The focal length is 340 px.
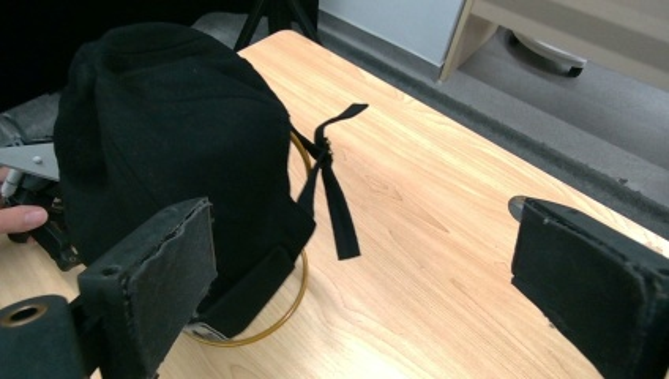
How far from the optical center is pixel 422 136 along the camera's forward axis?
53.1 centimetres

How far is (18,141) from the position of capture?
31.8 centimetres

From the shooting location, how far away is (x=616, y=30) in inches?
43.59

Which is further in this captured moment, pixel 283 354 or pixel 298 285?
pixel 298 285

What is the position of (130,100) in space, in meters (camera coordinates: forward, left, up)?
(0.161, 0.096, 0.042)

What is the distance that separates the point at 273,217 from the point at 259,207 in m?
0.01

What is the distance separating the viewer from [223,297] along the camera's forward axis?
0.18 metres

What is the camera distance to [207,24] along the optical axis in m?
1.71

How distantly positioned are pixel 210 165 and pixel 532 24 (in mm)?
1453

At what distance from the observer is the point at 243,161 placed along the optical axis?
175mm

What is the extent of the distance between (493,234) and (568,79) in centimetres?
167.6

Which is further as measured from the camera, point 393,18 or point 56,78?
point 393,18

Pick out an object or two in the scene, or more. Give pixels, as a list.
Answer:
- black strap [330,177]

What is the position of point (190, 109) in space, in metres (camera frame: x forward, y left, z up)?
(0.172, 0.072, 0.040)

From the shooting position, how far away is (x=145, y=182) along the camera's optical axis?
0.492ft

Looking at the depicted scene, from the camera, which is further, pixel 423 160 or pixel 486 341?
pixel 423 160

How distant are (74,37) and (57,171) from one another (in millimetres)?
1275

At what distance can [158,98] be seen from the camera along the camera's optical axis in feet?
0.56
